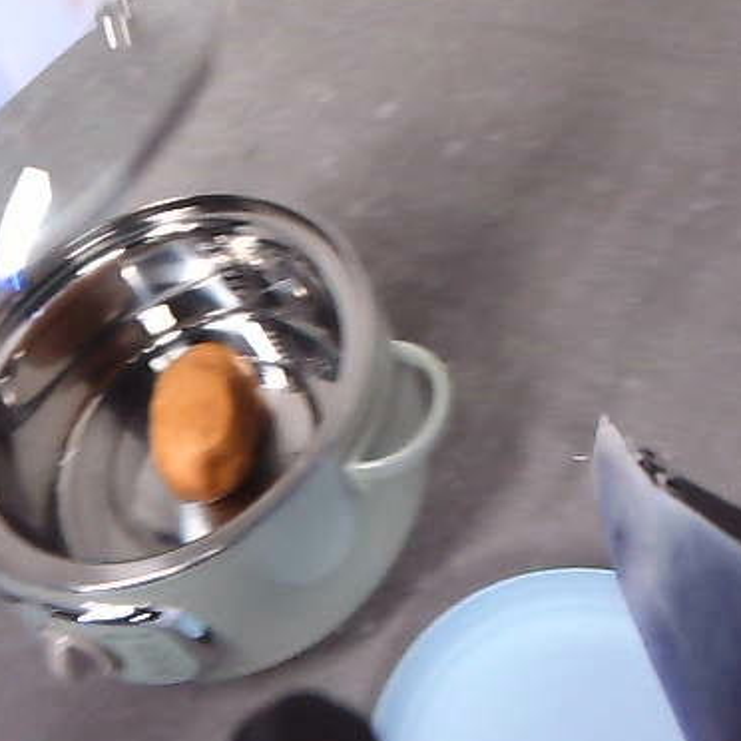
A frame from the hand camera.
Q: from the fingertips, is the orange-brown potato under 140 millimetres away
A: No
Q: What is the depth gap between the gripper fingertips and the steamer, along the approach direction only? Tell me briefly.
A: Something like 275 millimetres.
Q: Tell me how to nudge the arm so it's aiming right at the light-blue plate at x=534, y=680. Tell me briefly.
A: Shift it 115 millimetres right and 251 millimetres down.
